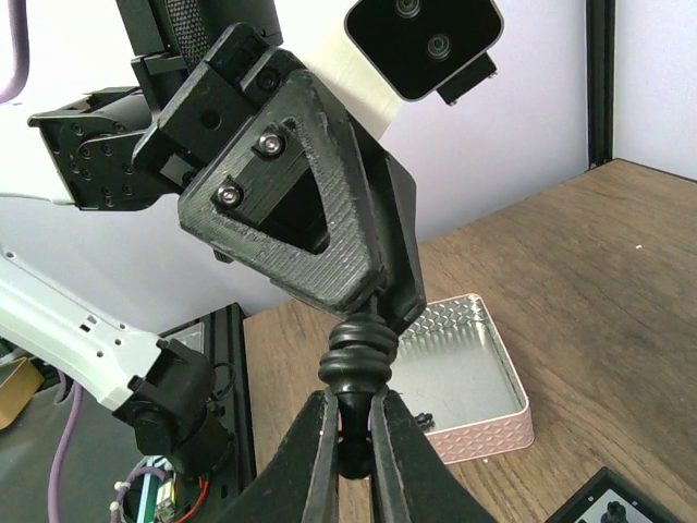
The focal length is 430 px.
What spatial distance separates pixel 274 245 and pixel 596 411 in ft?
1.301

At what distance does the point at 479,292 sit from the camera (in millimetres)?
570

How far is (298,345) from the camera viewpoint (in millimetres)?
598

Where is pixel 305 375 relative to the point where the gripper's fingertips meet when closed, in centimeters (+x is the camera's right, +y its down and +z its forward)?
(-5.4, 11.2, 45.0)

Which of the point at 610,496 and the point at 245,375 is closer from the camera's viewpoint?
the point at 610,496

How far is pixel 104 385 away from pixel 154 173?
0.296 metres

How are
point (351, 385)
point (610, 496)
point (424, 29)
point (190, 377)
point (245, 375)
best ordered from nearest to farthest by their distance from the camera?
1. point (351, 385)
2. point (424, 29)
3. point (610, 496)
4. point (190, 377)
5. point (245, 375)

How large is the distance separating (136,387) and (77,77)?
1.370ft

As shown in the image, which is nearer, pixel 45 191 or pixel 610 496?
pixel 45 191

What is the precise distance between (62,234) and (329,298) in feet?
2.212

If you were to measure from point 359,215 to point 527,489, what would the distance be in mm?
353

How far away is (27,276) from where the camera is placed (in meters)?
0.359

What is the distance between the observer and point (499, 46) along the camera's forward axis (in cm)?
66.9

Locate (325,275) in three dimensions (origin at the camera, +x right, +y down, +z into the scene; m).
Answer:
(-0.005, 0.003, 0.102)

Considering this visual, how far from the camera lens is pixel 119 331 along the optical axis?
389 millimetres

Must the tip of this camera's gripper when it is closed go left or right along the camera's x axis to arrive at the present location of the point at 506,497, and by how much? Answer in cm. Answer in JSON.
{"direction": "right", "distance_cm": 13.3}

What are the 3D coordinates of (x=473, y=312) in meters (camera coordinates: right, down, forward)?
(0.152, 0.061, 0.508)

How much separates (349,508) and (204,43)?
1.272 ft

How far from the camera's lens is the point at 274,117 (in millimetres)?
132

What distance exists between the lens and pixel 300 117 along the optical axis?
0.414ft

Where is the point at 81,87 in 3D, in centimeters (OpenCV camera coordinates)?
(-34.5, -22.6, 54.6)

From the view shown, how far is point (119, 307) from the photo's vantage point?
0.701 m

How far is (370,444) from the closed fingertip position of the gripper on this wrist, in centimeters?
1.0

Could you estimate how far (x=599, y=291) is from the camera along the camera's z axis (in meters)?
0.506

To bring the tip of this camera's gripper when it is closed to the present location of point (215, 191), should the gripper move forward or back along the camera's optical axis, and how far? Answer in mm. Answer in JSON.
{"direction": "forward", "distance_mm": 41}

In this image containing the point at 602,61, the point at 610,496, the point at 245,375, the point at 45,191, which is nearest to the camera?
the point at 45,191

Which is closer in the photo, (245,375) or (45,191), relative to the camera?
(45,191)
